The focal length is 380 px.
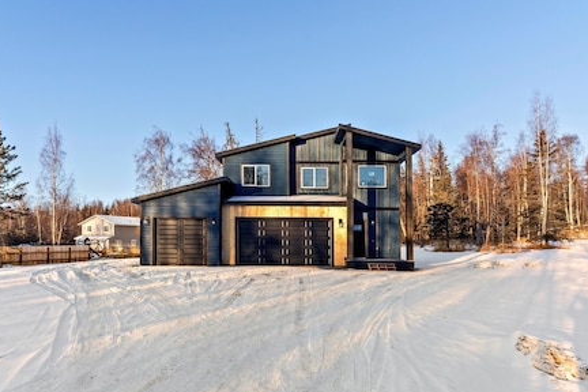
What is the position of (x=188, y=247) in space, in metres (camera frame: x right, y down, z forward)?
(-4.84, 2.37, 17.36)

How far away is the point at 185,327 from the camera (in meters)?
6.72

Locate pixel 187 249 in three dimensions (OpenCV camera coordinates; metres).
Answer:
(-4.90, 2.49, 17.36)

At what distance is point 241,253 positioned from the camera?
685 inches

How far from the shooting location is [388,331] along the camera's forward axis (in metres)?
6.50

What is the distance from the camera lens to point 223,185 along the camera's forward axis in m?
18.3

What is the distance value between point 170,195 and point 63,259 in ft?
39.2

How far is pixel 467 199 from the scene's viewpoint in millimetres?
39302

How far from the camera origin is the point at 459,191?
3750 cm

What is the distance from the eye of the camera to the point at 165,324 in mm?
6887

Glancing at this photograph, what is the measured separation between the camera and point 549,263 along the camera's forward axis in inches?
550

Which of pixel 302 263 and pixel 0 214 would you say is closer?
pixel 302 263

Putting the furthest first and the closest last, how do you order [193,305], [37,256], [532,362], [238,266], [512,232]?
[512,232]
[37,256]
[238,266]
[193,305]
[532,362]

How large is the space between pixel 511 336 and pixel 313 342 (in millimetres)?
3126

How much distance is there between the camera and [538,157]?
90.1 feet

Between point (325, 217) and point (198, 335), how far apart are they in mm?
11887

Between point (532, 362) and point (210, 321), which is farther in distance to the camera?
point (210, 321)

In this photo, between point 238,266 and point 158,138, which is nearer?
point 238,266

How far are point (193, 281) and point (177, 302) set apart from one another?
2910 millimetres

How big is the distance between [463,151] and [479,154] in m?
3.34

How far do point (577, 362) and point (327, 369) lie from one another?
3182 millimetres

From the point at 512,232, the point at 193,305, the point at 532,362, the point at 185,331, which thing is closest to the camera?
the point at 532,362

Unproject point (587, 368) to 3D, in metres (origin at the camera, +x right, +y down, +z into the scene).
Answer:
(3.59, 2.11, 4.55)
